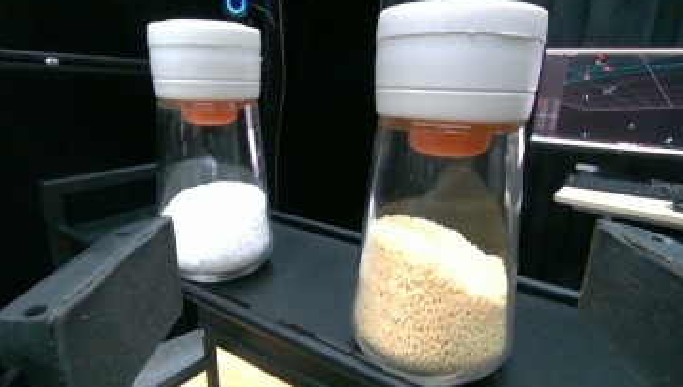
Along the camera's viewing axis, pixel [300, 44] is 1.368 m out.
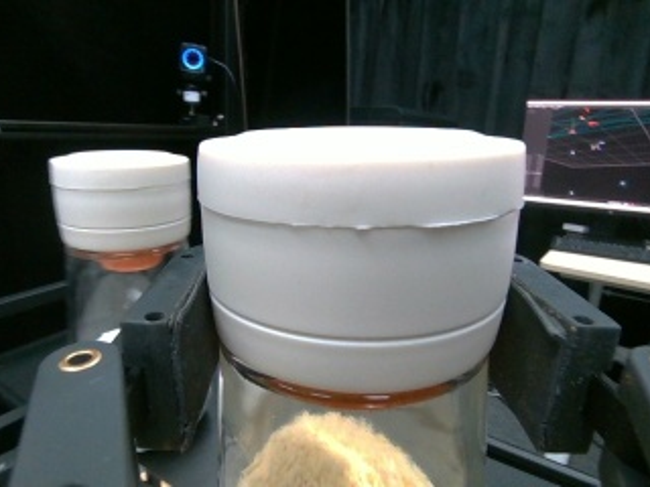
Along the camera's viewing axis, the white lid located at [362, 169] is 0.055 m out.
